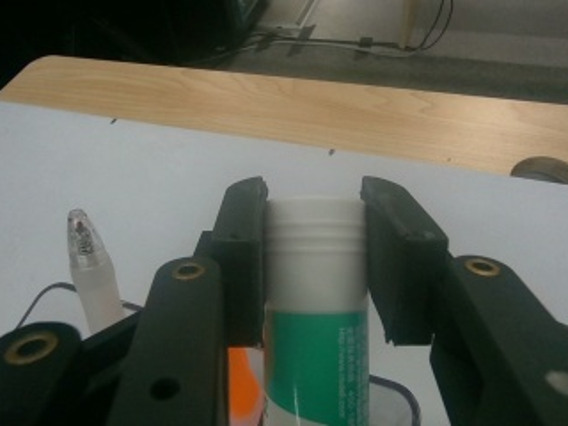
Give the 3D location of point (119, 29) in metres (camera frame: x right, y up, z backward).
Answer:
(-0.503, 0.563, -1.176)

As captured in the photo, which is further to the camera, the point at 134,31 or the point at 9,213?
the point at 134,31

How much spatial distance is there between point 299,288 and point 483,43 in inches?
64.20

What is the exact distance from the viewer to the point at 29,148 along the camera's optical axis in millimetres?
340

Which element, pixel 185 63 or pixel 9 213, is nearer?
pixel 9 213

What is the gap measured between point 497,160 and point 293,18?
5.242 ft

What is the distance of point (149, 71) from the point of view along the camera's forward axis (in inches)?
16.34

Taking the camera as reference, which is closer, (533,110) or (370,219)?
(370,219)

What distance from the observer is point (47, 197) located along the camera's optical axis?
0.304 metres

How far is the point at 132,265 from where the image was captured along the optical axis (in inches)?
10.08

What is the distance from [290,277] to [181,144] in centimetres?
25.1

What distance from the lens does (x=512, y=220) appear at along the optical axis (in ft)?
0.769

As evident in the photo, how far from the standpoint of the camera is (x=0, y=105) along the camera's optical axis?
383 millimetres

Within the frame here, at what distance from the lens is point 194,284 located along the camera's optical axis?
6.7cm

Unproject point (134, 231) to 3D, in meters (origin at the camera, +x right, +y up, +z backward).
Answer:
(-0.106, -0.013, -0.272)

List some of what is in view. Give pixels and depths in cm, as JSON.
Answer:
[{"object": "translucent capped pen", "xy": [91, 267], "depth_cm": 10.8}, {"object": "green-and-white glue stick", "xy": [316, 341], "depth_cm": 8.6}]

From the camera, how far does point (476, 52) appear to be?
1377mm

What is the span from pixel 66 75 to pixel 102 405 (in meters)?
0.468
